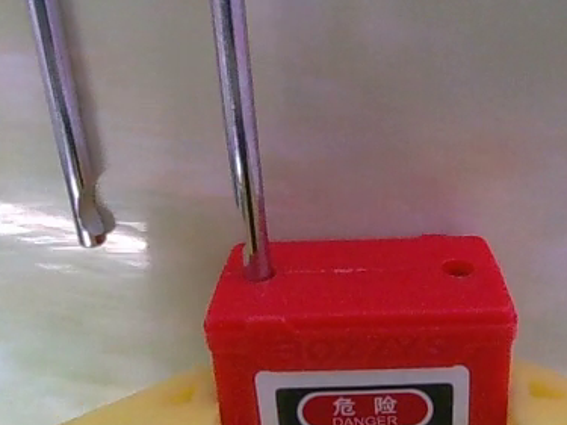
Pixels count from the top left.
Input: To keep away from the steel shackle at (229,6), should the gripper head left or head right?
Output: right
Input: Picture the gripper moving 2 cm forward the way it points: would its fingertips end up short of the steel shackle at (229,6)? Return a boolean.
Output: false
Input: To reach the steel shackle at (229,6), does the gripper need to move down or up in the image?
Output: up
